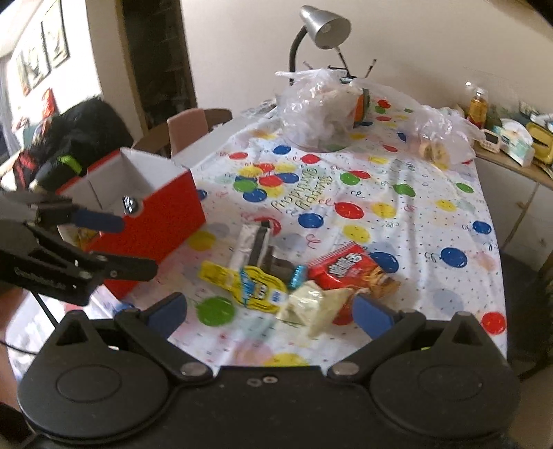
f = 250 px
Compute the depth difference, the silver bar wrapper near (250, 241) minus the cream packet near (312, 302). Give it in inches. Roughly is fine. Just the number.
4
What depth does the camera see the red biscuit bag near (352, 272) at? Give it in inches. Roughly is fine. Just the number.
12
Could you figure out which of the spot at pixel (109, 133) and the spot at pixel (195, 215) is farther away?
spot at pixel (109, 133)
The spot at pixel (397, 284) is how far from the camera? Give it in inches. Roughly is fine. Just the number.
12
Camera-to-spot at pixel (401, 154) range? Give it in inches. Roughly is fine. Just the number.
23
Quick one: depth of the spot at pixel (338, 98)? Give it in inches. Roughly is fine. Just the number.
20
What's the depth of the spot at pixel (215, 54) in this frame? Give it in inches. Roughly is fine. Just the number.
40
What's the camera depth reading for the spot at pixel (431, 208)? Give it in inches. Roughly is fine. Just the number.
17
